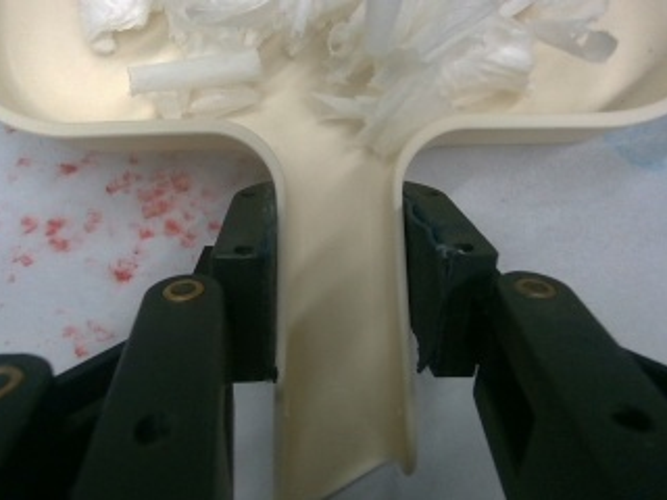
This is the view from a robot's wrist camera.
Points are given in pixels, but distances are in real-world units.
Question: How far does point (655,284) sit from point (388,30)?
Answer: It's about 8.6 cm.

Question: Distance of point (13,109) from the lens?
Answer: I'd estimate 9.1 cm.

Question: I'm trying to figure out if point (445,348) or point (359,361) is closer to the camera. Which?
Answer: Point (445,348), it seems.

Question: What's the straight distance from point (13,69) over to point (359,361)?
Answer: Close to 10.4 cm.

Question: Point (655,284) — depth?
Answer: Maybe 11.0 cm.

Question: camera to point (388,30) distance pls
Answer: About 9.6 cm from the camera.

